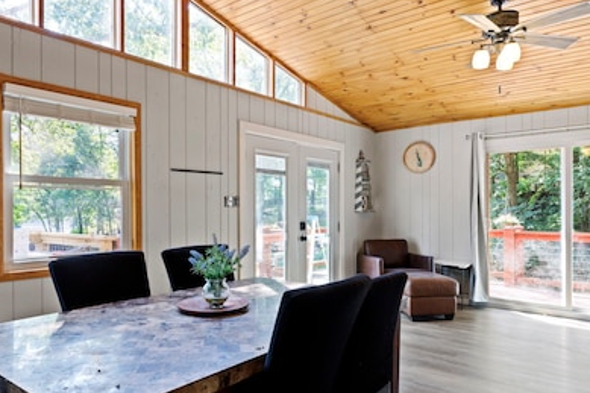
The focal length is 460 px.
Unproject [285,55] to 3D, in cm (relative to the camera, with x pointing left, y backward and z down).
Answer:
(11, -479, -146)

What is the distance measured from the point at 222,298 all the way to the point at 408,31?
3.05 metres

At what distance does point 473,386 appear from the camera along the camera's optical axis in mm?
3210

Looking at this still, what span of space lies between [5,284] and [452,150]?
511 cm

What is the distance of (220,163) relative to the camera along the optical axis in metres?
4.17

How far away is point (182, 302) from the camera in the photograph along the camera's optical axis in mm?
2112

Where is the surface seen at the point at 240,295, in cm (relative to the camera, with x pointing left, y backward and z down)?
(30, -241, 53)

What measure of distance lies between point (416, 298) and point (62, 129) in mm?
3756

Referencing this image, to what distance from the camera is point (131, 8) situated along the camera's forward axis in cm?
355

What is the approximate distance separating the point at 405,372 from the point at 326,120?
3.15 m

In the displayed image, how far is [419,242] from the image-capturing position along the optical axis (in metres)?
6.21

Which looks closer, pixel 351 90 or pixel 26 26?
pixel 26 26

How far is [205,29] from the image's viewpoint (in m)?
4.15

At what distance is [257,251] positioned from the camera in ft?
15.0

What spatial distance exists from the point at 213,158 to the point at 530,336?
11.3ft

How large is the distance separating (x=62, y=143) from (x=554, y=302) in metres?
5.30

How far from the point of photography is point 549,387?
3220 millimetres

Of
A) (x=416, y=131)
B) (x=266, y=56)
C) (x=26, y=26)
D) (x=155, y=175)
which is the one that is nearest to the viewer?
(x=26, y=26)

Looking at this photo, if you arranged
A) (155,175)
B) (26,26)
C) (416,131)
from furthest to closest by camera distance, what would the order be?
(416,131) → (155,175) → (26,26)

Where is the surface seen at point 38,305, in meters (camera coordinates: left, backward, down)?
(1.70, -2.88, 0.72)

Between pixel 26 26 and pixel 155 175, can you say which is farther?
pixel 155 175

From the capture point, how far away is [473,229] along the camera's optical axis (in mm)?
5669

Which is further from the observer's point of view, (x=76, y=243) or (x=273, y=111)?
(x=273, y=111)
